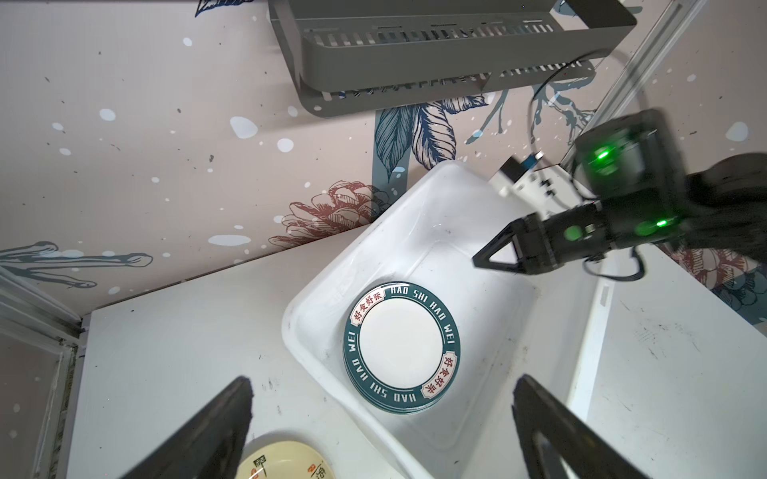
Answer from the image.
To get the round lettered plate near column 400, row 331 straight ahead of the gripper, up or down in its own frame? Down
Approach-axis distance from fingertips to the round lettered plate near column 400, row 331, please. 26.6 cm
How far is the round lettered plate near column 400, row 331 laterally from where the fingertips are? Right: 3.5 cm
